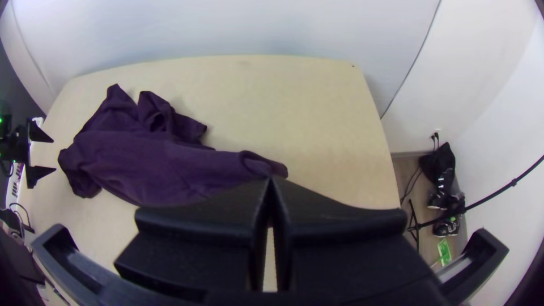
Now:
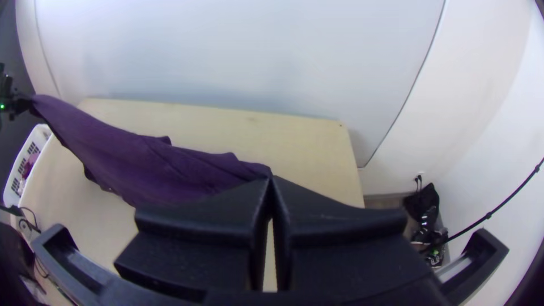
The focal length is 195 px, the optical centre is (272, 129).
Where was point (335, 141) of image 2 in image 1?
[349, 83]
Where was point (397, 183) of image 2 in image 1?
[413, 140]
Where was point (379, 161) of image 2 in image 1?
[395, 114]
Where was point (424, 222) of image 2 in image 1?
[441, 185]
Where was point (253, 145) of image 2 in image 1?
[246, 91]
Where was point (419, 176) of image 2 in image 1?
[436, 133]
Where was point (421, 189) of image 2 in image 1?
[438, 148]
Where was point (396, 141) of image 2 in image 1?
[414, 92]
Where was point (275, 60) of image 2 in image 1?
out of view
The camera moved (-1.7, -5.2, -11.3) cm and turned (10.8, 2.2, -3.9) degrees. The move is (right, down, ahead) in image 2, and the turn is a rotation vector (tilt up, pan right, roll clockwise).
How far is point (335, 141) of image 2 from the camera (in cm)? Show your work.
Match in image 1: (349, 83)
Lens distortion: too large to triangulate
Depth: about 57.1 cm
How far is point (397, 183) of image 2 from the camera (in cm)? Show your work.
Match in image 1: (413, 140)
Lens distortion: too large to triangulate
Depth: about 111.9 cm
